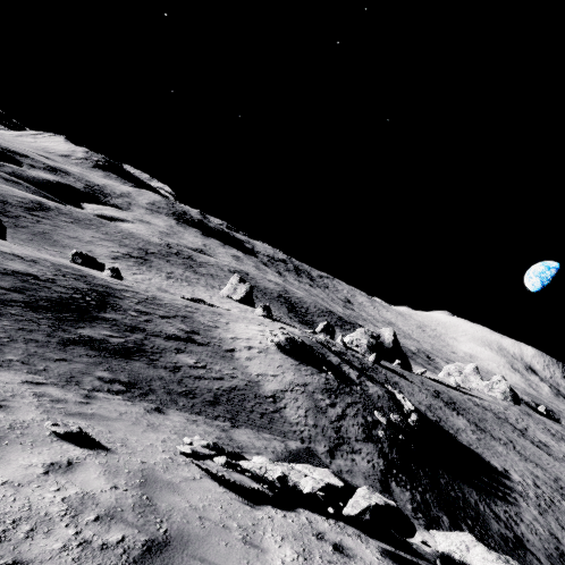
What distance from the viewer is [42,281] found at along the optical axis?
17.4 m

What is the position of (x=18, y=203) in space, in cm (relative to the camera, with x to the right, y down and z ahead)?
(-4403, -1283, 6582)

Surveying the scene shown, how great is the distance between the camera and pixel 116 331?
52.6 feet

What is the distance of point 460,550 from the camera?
17.8ft

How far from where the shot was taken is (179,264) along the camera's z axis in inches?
3177

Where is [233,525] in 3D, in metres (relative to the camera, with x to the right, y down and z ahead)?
(-0.71, 3.60, 5.20)

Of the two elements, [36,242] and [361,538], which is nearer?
[361,538]

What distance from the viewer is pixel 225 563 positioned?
13.8ft

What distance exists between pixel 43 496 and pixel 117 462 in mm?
1496

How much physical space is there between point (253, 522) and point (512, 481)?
31.3 m

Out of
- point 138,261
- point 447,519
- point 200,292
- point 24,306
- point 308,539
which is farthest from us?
point 138,261

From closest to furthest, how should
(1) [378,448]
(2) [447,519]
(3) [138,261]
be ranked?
(2) [447,519]
(1) [378,448]
(3) [138,261]

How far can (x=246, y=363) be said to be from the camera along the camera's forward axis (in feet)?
69.4

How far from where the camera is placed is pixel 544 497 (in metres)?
26.7

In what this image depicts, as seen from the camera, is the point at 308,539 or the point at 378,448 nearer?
the point at 308,539

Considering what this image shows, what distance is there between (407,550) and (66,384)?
869 cm

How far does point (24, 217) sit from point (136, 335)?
55206mm

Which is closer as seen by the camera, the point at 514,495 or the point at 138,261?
the point at 514,495

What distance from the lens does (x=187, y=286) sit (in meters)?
62.0

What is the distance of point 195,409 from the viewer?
40.6 feet

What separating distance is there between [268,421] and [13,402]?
10221 mm

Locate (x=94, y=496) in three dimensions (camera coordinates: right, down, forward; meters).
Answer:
(-2.30, 2.67, 4.53)

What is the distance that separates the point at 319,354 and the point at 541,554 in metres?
18.9
